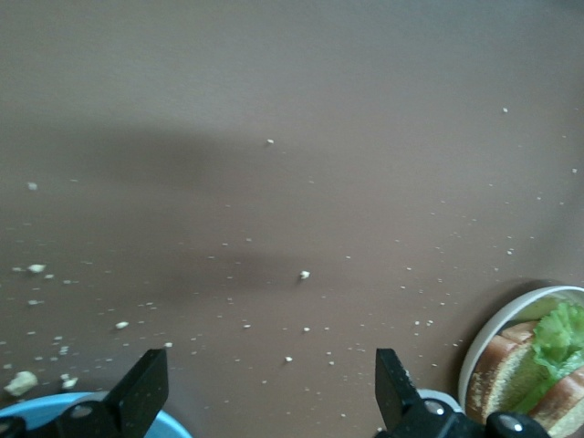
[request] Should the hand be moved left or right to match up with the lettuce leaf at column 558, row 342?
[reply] Right
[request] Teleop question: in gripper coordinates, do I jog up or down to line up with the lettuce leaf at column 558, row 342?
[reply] Down
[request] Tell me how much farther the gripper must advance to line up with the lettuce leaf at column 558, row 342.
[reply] 0.194 m
